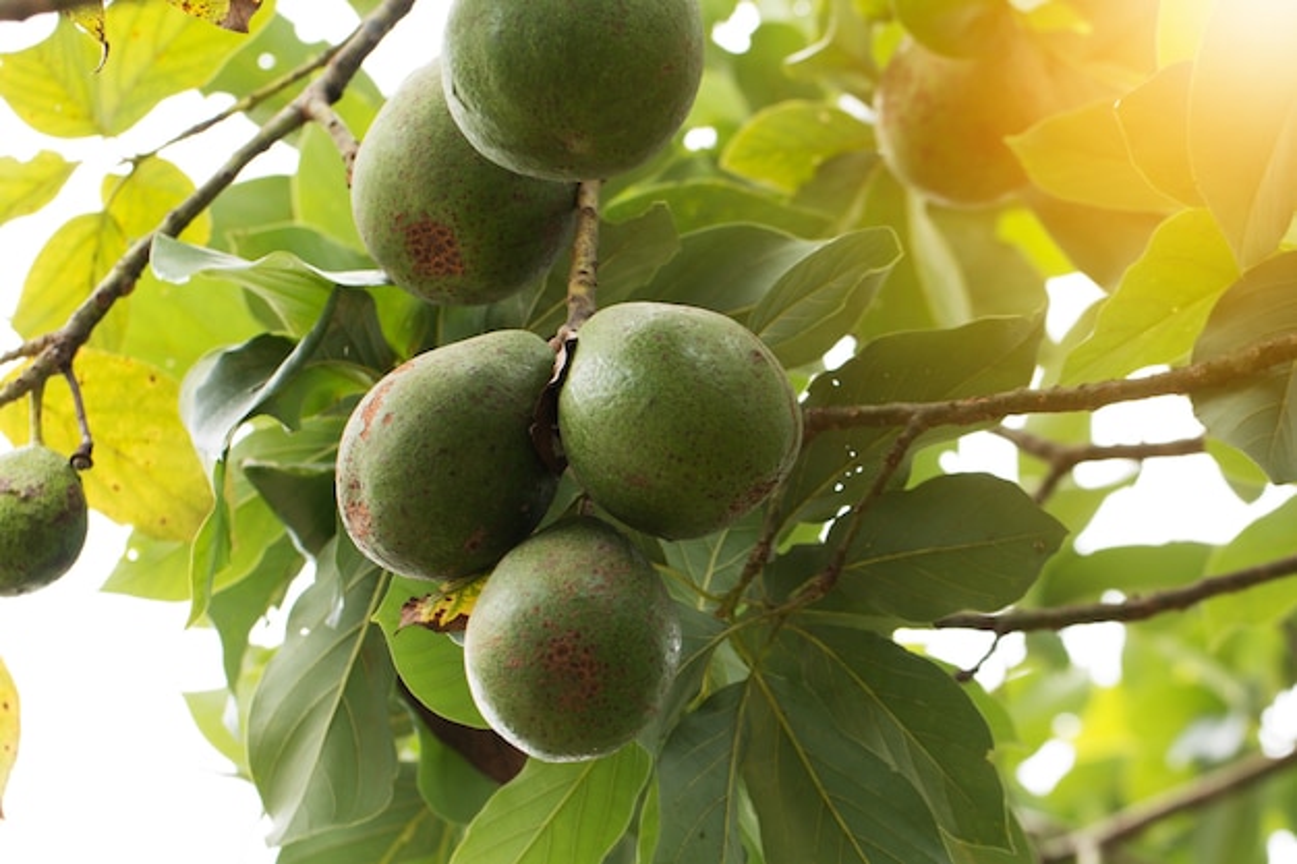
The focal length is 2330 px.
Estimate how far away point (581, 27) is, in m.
0.841
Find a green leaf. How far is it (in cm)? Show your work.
Location: (324, 707)
Edges: (311, 836), (344, 537)
Span in pixels = √((344 − 311)² + (836 − 537)²) = 301 px
Physical span ≈ 13.3 cm
Depth = focal length × physical span ÷ span in pixels = 2330 × 13.3 ÷ 301 = 103.0 cm
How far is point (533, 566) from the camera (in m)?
0.813
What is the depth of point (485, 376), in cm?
84.9
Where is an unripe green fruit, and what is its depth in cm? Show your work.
Location: (448, 458)
Edges: (388, 568), (519, 330)
Span in pixels = √((519 − 388)² + (568 − 330)²) = 272 px
Physical span ≈ 9.8 cm
Depth = focal length × physical span ÷ span in pixels = 2330 × 9.8 ÷ 272 = 83.9 cm
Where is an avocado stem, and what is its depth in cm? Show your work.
Location: (583, 260)
Edges: (574, 334), (591, 181)
Span in pixels = √((591 − 574)² + (334 − 181)²) = 154 px
Physical span ≈ 6.0 cm
Depth = focal length × physical span ÷ span in pixels = 2330 × 6.0 ÷ 154 = 90.8 cm
